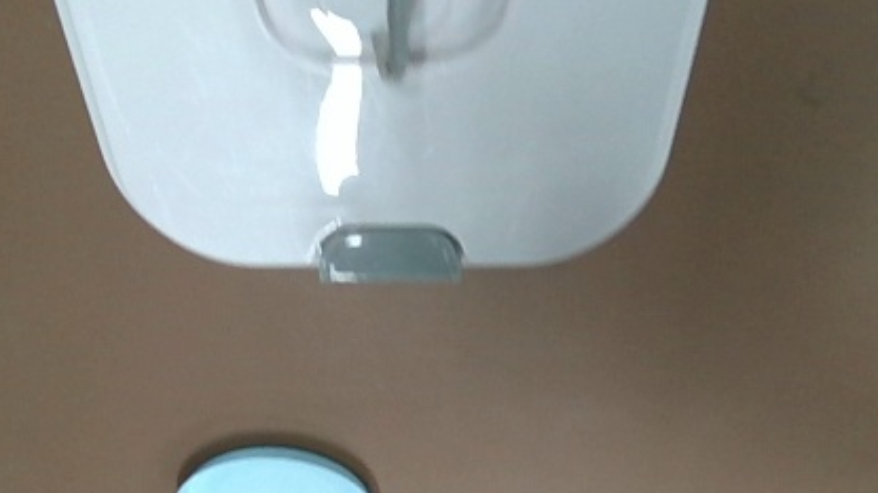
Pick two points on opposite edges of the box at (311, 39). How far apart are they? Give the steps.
Physical size: about 23.6 cm
Endpoints: (66, 39), (697, 39)
Size in the image = 697 - 66 = 631 px
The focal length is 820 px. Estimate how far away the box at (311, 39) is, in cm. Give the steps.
Depth = focal length * physical size / size in the image = 820 * 23.6 / 631 = 30.7 cm
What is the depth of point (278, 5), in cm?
29.5
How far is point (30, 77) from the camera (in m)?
0.473
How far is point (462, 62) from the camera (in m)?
0.309
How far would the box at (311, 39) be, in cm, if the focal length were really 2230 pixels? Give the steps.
Depth = focal length * physical size / size in the image = 2230 * 23.6 / 631 = 83.4 cm
